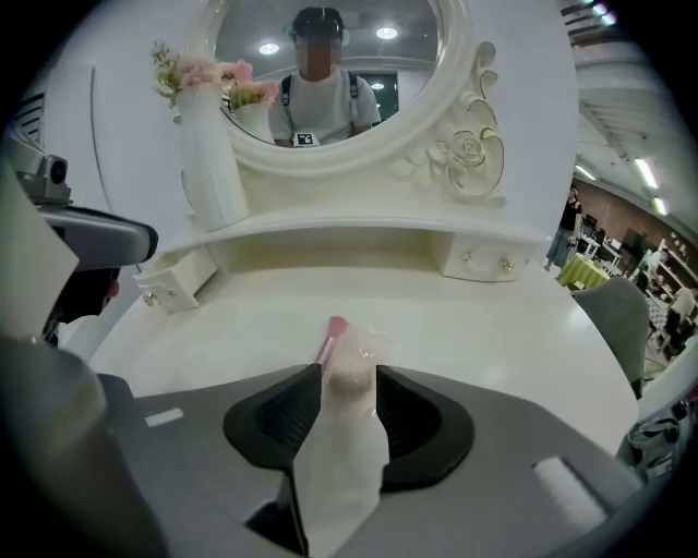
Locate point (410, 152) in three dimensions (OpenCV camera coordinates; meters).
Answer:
(0.100, -0.216, 0.217)

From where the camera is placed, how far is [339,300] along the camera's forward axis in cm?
21.1

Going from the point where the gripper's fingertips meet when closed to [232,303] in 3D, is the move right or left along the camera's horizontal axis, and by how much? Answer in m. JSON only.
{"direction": "left", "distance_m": 0.168}

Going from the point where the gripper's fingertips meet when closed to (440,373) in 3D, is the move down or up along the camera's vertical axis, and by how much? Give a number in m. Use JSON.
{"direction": "down", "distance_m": 0.027}

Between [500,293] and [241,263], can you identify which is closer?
[500,293]

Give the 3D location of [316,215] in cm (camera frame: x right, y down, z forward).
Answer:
(-4.3, -9.2, 20.9)

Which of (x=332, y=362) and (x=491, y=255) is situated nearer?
(x=332, y=362)

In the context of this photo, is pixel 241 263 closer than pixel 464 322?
No

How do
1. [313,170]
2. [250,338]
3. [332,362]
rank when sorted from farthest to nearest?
[313,170] > [250,338] > [332,362]

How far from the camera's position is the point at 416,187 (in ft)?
0.83

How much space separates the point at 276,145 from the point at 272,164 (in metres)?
0.04

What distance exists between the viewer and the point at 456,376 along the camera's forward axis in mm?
120

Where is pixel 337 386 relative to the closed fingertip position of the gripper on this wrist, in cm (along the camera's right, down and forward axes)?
(-0.3, 3.4, 2.0)

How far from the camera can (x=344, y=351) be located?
153mm

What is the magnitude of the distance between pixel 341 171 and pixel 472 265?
0.25 meters

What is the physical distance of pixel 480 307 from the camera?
0.18 metres

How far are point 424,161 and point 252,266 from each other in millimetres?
368

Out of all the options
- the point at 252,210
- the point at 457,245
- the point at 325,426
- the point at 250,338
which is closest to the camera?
the point at 325,426

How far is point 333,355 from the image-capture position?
0.491 ft

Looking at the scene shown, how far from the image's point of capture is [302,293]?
8.89 inches

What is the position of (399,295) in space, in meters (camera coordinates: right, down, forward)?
(0.066, 0.016, 0.209)

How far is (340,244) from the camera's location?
323 mm

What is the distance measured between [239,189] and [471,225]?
343mm

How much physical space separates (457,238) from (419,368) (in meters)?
0.17

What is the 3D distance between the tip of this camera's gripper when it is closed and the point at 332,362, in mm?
45

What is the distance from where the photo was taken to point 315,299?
21.5cm

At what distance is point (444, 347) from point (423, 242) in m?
0.21
